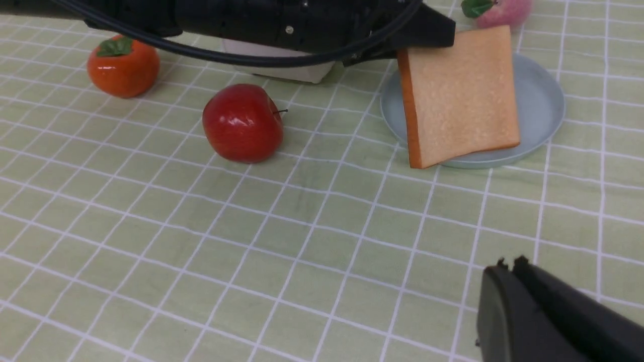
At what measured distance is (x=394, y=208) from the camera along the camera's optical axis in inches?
17.00

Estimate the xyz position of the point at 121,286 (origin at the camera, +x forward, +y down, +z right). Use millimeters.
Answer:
(417, 88, -191)

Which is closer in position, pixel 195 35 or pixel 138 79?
pixel 138 79

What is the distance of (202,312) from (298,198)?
0.459 ft

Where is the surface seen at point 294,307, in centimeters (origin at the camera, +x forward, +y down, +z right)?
(38.0, 9.9, -3.1)

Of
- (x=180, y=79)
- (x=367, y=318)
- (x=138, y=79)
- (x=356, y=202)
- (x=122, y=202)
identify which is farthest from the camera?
(x=180, y=79)

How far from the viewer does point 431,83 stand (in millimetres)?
417

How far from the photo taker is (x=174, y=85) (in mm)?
609

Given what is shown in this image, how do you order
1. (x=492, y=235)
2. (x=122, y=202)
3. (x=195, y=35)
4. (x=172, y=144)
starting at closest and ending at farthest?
1. (x=492, y=235)
2. (x=122, y=202)
3. (x=172, y=144)
4. (x=195, y=35)

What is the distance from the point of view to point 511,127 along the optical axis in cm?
43.3

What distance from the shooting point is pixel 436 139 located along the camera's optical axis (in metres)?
0.42

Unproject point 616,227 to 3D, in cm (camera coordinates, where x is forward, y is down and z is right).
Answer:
(38.9, 3.2, 24.1)

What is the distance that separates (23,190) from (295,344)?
1.228 ft

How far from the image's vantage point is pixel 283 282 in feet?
1.30

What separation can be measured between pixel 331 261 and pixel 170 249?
15.6 cm

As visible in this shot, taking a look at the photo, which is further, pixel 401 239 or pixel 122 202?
pixel 122 202

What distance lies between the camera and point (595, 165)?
0.43 meters

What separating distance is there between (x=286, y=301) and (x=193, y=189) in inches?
6.81

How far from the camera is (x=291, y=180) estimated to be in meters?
0.47

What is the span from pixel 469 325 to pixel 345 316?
96 mm

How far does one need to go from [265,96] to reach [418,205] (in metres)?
0.19

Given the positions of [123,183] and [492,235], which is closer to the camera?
[492,235]

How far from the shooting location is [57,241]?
18.14 inches
